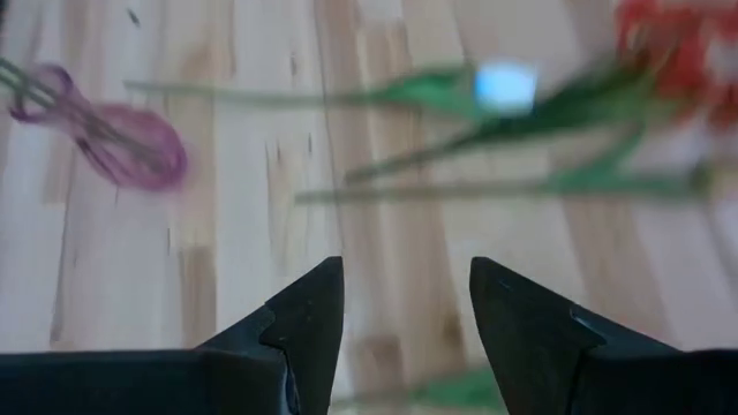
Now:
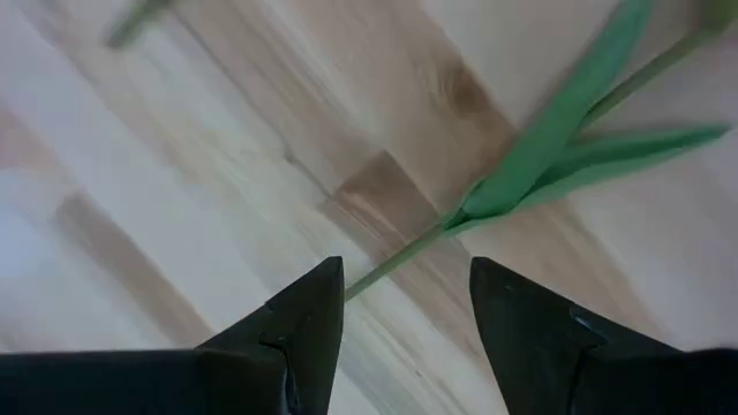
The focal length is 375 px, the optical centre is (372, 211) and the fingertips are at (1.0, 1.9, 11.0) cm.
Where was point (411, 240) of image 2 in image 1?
[389, 390]
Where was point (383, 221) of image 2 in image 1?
[376, 375]
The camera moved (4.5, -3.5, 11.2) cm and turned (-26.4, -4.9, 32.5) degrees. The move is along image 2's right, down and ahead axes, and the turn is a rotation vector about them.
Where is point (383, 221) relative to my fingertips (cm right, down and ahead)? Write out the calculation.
Same point in image 1: (376, 375)
Lens distortion: small
With the camera's turn undone = (376, 375) rotated by (26.4, 4.9, -32.5) degrees = (441, 168)
Disparity in x = 441 − 383 = 58 px
Pixels from centre = 441 − 372 = 69 px
Depth = (focal length × move right − pixels from centre × move ahead) ÷ disparity = (375 × 4.5 − 69 × 11.2) ÷ 58 = (1687.5 − 772.8) ÷ 58 = 914.7 ÷ 58 = 15.8 cm
Right of the camera = (x − centre x) × depth ÷ focal length = (383 − 372) × 15.8 ÷ 375 = 0.5 cm
Down from the camera = (y − centre y) × depth ÷ focal length = (221 − 211) × 15.8 ÷ 375 = 0.4 cm
Offset = (right, down, depth) − fingertips = (0.5, 0.4, 15.8) − (1.0, 1.9, 11.0) = (-0.5, -1.5, 4.8) cm
Would closing now pinch that exact spot? no
